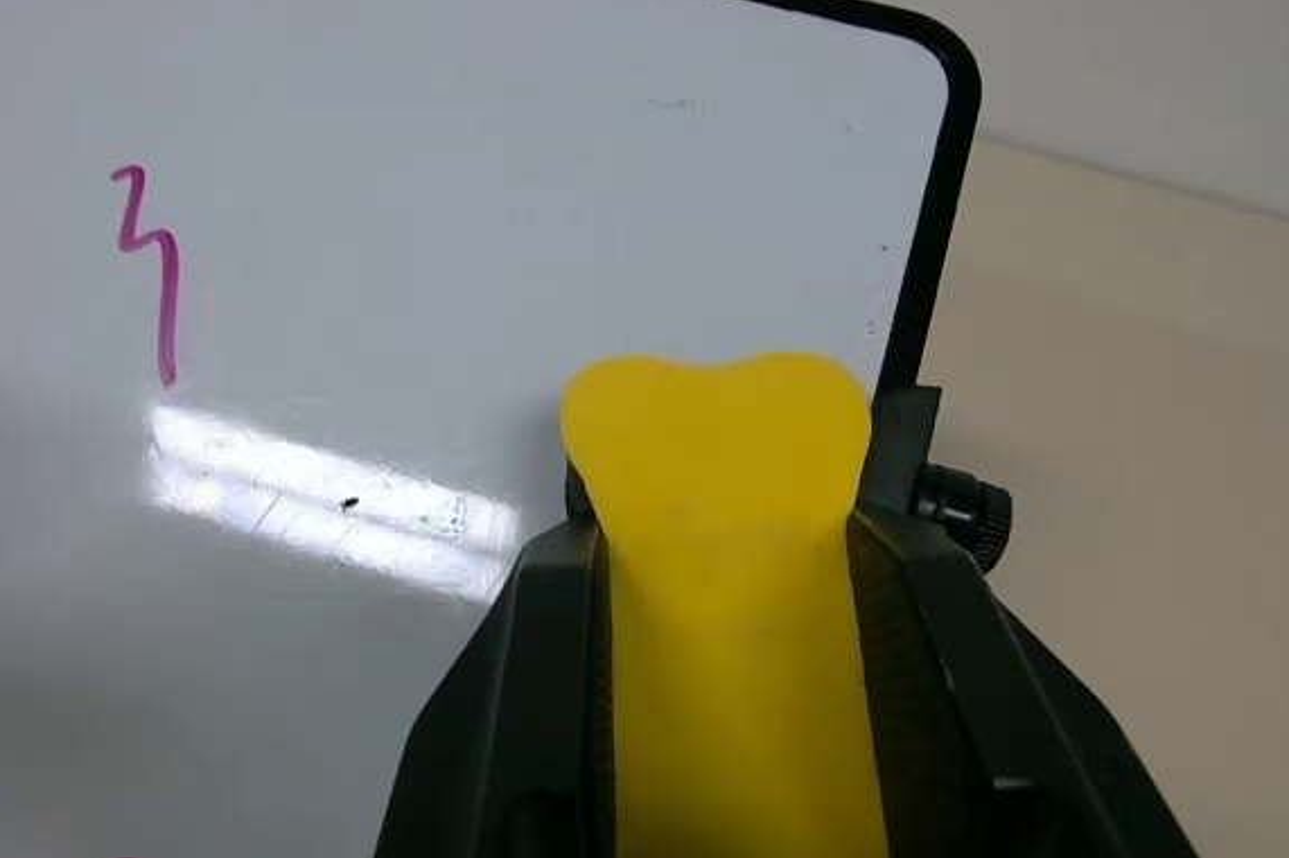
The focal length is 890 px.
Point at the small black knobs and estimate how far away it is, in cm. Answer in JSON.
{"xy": [965, 511], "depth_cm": 12.2}
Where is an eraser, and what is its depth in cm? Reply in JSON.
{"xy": [721, 599], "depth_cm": 9.4}
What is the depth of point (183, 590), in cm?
12.6
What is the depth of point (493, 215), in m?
0.142
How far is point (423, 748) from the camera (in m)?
0.066
